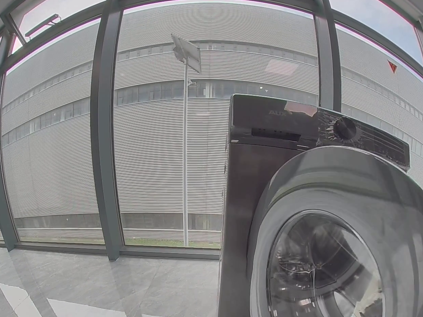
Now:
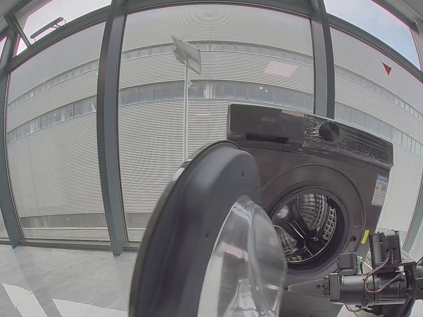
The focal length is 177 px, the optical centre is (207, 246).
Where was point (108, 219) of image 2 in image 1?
[103, 221]
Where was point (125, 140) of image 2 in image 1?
[123, 140]
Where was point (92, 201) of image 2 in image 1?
[91, 201]
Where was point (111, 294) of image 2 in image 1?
[106, 302]
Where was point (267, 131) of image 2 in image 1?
[276, 127]
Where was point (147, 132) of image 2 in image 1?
[144, 131]
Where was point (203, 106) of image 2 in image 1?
[203, 105]
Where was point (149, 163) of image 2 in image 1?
[146, 163]
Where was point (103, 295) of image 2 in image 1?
[97, 303]
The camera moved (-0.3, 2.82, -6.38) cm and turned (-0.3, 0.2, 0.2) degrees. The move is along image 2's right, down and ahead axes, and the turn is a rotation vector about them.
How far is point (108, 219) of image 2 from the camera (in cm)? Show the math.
Same point in image 1: (103, 221)
Lens distortion: too large to triangulate
Depth by eye ≈ 120.9 cm
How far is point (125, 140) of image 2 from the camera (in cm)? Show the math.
Same point in image 1: (123, 140)
Lens distortion: too large to triangulate
Depth by eye ≈ 109.6 cm
